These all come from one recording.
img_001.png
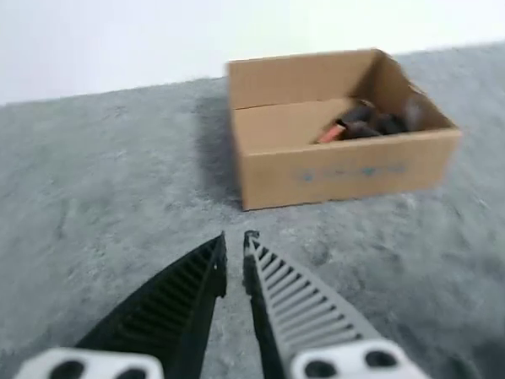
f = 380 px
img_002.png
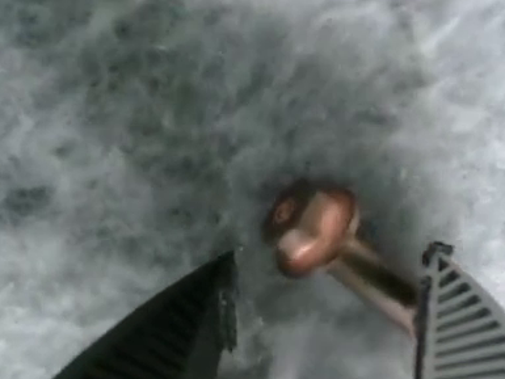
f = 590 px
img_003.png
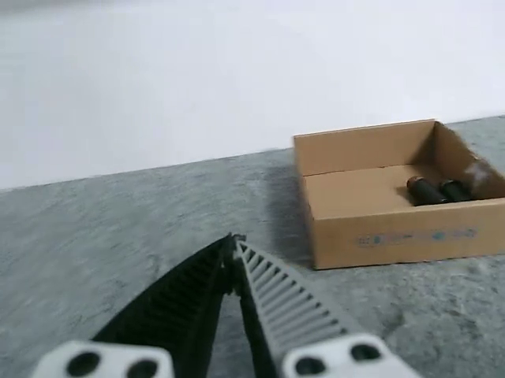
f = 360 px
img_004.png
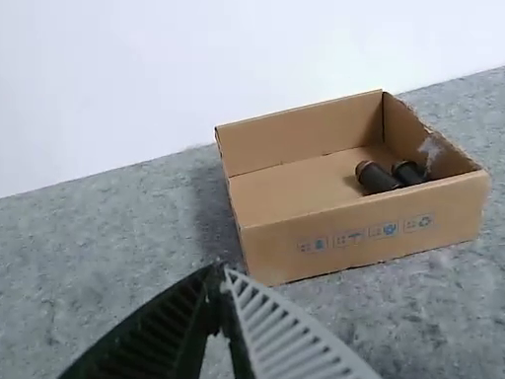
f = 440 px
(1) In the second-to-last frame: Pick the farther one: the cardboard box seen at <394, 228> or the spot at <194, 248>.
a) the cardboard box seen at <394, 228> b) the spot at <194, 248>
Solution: b)
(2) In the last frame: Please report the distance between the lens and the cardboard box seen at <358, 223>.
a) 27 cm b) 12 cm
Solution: a)
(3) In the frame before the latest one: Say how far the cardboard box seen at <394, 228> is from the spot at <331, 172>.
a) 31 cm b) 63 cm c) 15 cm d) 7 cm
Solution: c)
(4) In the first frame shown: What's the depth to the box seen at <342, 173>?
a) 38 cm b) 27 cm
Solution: b)
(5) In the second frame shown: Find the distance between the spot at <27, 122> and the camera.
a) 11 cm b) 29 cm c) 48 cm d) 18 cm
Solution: a)
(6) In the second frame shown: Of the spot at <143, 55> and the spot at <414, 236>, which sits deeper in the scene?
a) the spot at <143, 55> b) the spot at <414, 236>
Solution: b)
